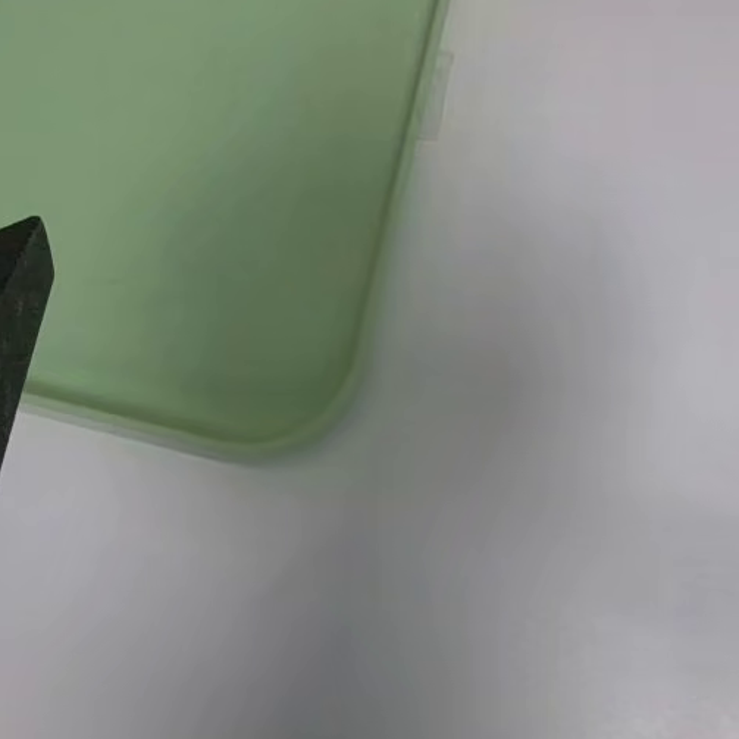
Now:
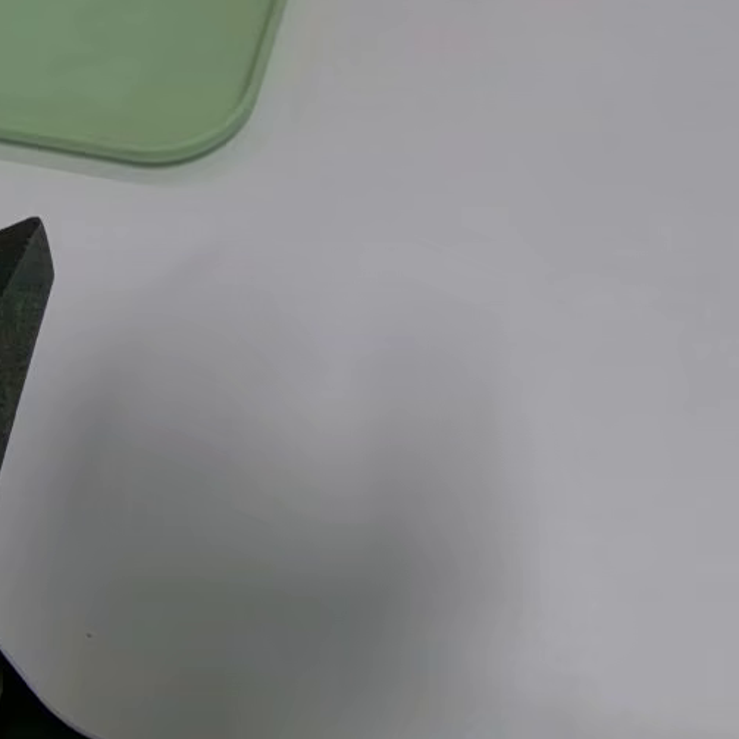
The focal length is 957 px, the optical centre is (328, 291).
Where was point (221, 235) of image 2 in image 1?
[331, 528]
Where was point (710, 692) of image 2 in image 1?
out of view
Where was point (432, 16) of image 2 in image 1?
[577, 222]
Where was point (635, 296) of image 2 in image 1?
out of view
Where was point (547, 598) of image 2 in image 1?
out of view
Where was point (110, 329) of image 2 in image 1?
[217, 642]
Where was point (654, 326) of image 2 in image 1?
out of view
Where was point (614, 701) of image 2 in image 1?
out of view
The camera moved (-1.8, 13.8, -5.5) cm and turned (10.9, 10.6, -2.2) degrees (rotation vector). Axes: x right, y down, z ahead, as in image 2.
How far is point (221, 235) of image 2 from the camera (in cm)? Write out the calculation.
Match in image 1: (331, 528)
Lens distortion: small
Corrected for the turn = (331, 528) rotated by (-10.9, -10.6, 2.2) degrees = (132, 737)
Disparity in y = 737 − 235 = 502 px
Pixels from centre = 737 − 291 = 446 px
Depth = (focal length × move down − pixels from centre × move ahead) / disparity = (957 × 13.8 − 446 × (-5.5)) / 502 = (13206.6 − (-2453)) / 502 = 15659.6 / 502 = 31.2 cm
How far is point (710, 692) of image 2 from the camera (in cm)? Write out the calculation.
Match in image 1: out of view, so can't triangulate
Depth by eye ≈ 24.9 cm
